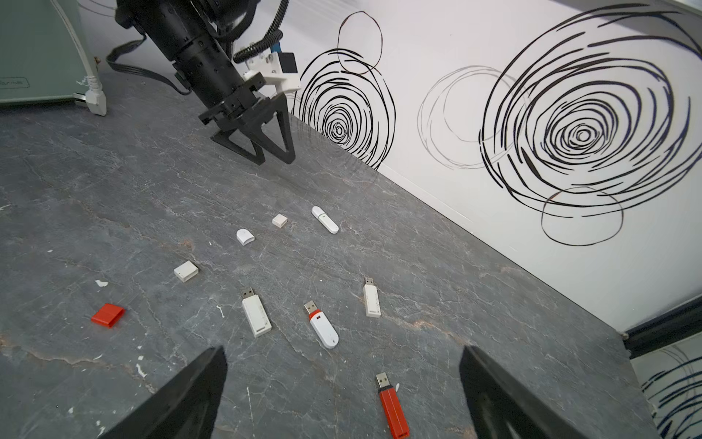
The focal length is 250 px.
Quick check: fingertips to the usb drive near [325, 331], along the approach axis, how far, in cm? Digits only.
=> 13.2
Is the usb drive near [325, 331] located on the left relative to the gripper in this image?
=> yes
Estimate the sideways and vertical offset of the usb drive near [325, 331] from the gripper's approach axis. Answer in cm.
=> left: 2.2, down: 14.3
